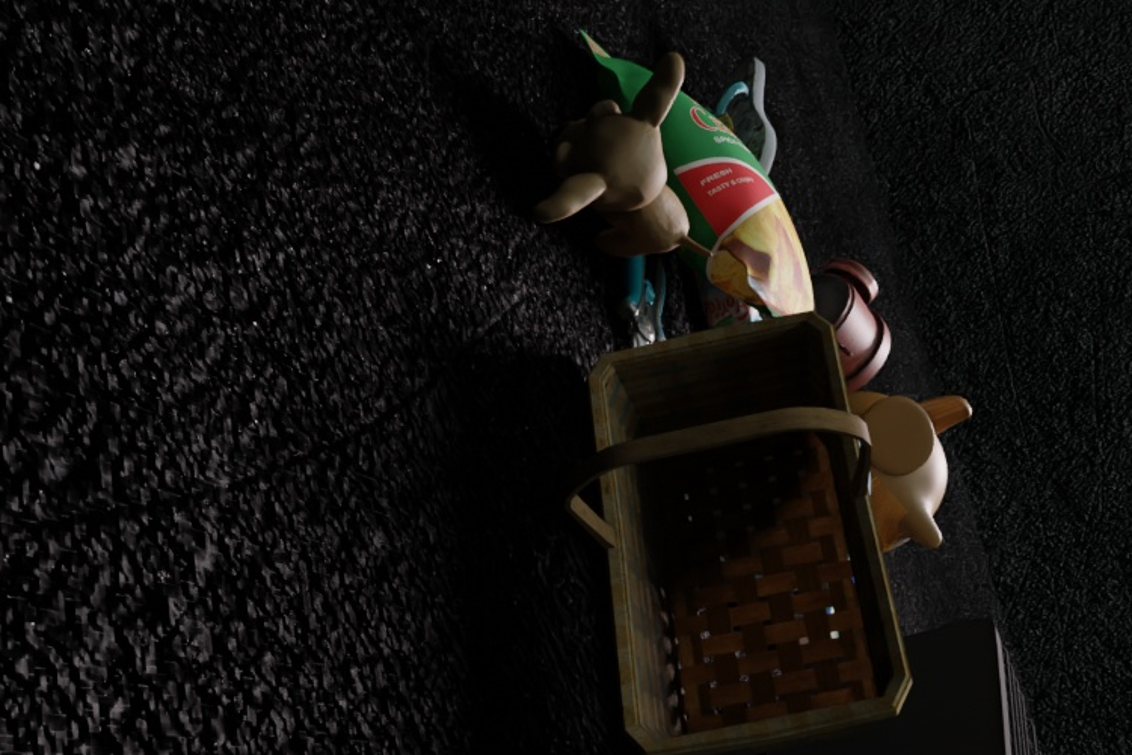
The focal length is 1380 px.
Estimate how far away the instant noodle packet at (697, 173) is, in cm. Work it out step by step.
Opposite edges: (580, 32), (812, 310)
Real size ≈ 27.7 cm
Size in pixels = sqrt((812 - 580)^2 + (310 - 32)^2) = 362 px
Distance = focal length * real size / size in pixels = 1380 * 27.7 / 362 = 105.6 cm
